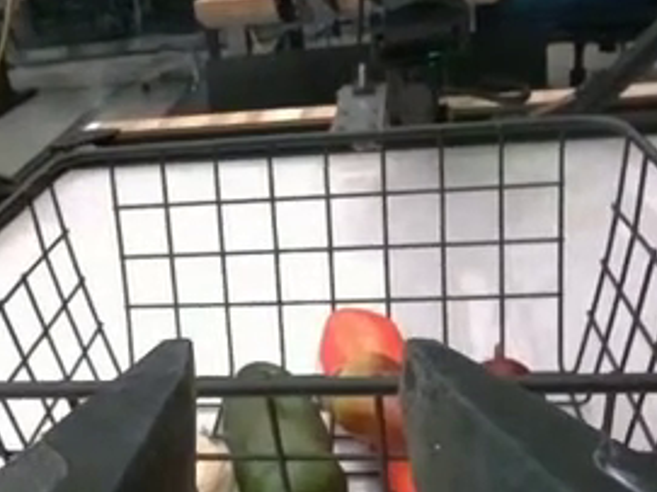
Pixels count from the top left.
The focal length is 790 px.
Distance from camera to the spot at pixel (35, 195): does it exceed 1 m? No
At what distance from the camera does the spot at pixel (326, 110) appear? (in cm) 88.6 cm
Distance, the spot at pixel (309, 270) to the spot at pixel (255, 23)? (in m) 1.593 m
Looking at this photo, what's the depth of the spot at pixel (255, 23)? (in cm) 200.7 cm
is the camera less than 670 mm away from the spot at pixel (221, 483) Yes
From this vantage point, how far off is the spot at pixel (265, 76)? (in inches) 75.9 in
